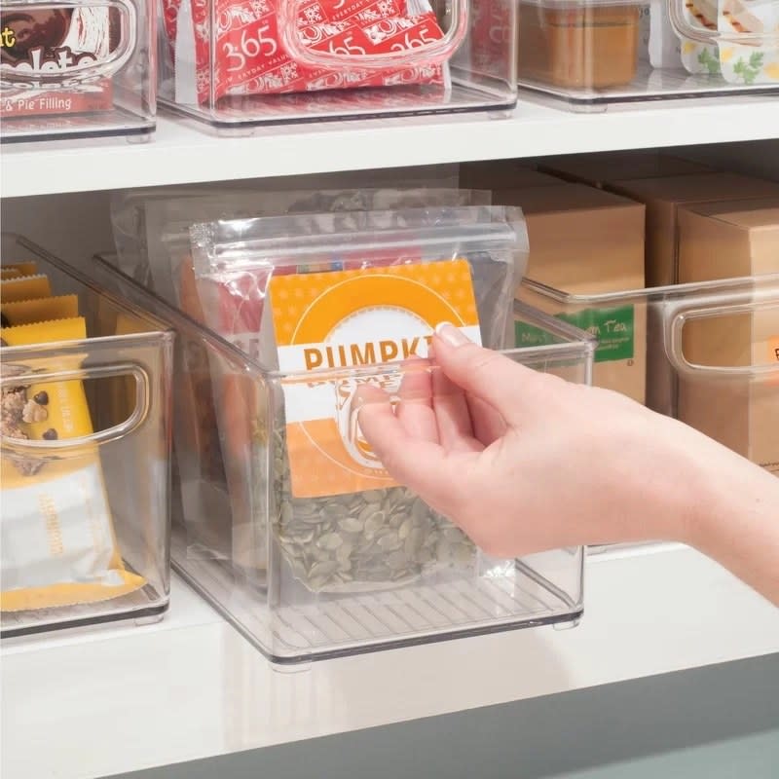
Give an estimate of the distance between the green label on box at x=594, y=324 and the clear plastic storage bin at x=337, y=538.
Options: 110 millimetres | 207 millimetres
207 millimetres
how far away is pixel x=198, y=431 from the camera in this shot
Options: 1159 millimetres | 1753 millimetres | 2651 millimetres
1159 millimetres
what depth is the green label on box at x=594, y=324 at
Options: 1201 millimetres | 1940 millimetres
1201 millimetres
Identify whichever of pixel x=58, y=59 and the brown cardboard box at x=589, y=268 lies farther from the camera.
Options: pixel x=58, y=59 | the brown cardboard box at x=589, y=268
the brown cardboard box at x=589, y=268
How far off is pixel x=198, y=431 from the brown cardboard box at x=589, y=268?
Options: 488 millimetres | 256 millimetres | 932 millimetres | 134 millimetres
256 millimetres
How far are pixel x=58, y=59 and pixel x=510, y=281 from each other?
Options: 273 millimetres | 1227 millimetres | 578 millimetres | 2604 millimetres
273 millimetres
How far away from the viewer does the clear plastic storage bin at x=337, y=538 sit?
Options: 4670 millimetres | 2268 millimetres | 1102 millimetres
1102 millimetres
